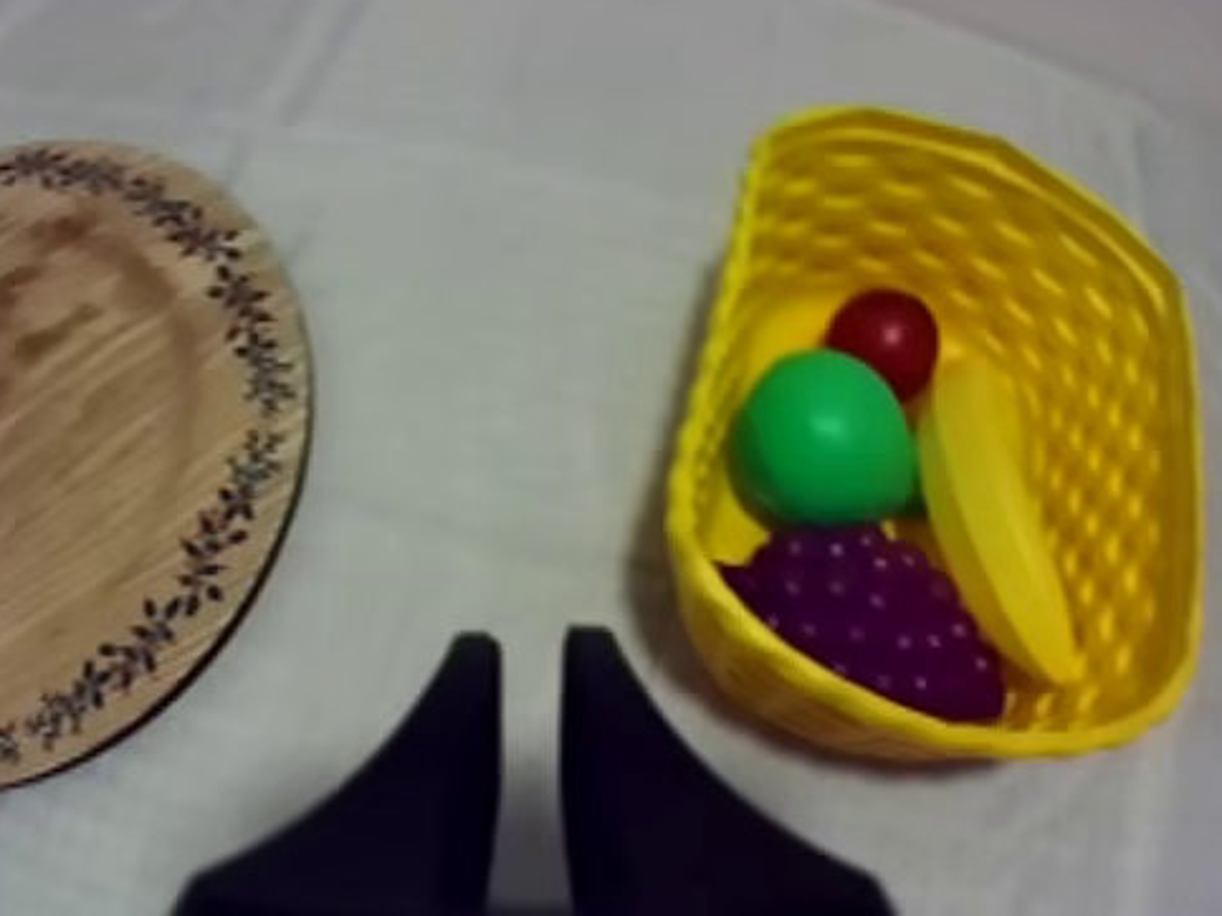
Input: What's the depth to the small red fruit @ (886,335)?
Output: around 36 cm
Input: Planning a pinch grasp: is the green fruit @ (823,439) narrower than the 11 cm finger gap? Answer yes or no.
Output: yes
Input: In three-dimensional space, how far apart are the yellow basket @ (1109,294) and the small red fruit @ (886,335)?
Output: around 9 cm
